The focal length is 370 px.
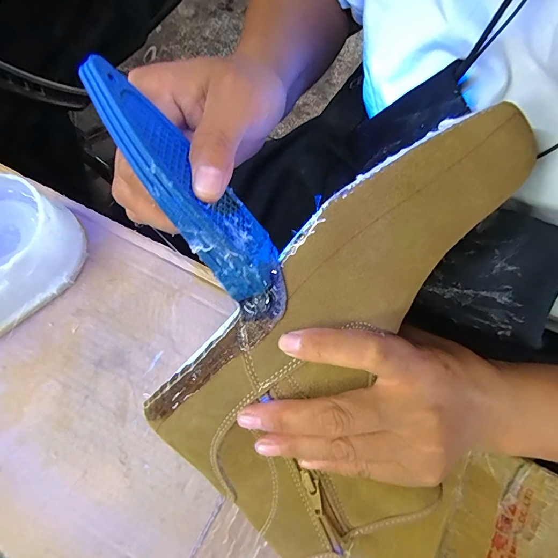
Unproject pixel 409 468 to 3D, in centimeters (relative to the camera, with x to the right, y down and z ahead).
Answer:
(6.8, 9.9, 19.4)

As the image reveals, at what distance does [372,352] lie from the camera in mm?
169

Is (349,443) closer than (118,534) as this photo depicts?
Yes

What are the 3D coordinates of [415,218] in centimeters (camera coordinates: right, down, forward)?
(6.1, -2.7, 16.5)

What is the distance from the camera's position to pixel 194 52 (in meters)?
1.348

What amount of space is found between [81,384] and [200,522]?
138 millimetres

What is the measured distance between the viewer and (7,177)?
278 mm

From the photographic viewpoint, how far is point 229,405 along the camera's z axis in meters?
0.206

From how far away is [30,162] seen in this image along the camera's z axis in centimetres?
68.8

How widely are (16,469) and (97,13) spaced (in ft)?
2.331

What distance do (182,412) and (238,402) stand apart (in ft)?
0.118

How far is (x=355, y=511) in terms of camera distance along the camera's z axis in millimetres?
226

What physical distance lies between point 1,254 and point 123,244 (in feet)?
0.286

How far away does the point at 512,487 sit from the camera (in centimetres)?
27.9

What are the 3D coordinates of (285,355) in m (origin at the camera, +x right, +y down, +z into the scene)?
(0.003, 0.040, 0.192)

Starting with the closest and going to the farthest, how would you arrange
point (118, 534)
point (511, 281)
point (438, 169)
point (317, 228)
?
1. point (438, 169)
2. point (317, 228)
3. point (511, 281)
4. point (118, 534)

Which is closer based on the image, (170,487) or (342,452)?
(342,452)

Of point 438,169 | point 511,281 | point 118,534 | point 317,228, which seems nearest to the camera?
point 438,169

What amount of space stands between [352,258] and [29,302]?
0.262 m

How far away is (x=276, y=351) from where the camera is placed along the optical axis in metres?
0.193

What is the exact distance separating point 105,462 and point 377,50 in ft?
1.177

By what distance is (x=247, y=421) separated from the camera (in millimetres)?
200

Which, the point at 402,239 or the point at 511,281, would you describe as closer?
the point at 402,239
